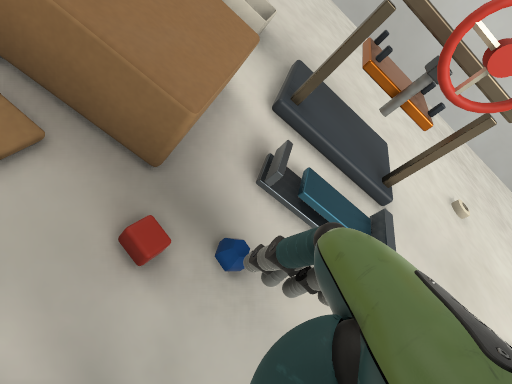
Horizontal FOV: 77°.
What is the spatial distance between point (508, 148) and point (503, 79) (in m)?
0.338

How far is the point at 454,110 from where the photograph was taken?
139.4cm

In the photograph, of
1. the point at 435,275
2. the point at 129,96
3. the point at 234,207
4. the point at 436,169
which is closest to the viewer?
the point at 129,96

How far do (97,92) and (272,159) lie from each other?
0.182 m

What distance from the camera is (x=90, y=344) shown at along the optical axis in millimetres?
167

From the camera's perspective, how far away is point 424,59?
1.298 meters

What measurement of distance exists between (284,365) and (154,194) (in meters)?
0.175

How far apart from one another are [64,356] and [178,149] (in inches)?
6.70

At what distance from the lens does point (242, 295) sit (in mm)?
241

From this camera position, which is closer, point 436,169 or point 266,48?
point 266,48

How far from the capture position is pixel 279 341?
0.102 meters

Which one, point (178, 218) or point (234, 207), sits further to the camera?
point (234, 207)

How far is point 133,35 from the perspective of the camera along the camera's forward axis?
0.205 metres

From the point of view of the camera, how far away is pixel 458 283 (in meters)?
0.499

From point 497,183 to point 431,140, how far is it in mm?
526

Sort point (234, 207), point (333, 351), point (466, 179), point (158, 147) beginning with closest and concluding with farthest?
point (333, 351) → point (158, 147) → point (234, 207) → point (466, 179)

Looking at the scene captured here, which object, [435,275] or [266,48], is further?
[266,48]

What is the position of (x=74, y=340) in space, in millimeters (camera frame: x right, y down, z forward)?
(-93, 76, 164)

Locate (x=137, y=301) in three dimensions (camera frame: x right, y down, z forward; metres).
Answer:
(-0.071, 0.066, 0.192)

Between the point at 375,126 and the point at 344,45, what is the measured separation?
1.059 ft

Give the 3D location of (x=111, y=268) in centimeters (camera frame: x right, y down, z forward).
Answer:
(-8.7, 4.6, 19.3)

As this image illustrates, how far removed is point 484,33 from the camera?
0.867 ft

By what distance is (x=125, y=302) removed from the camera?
0.188 metres
